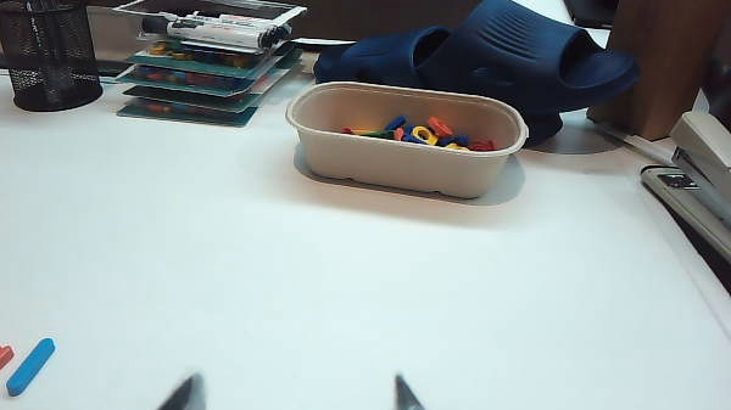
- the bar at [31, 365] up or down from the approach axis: down
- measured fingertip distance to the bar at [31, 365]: 24.2cm
